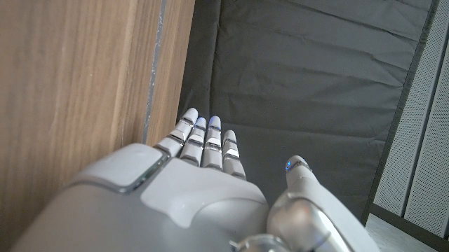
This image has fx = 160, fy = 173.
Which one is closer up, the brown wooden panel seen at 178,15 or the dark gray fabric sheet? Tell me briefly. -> It's the brown wooden panel.
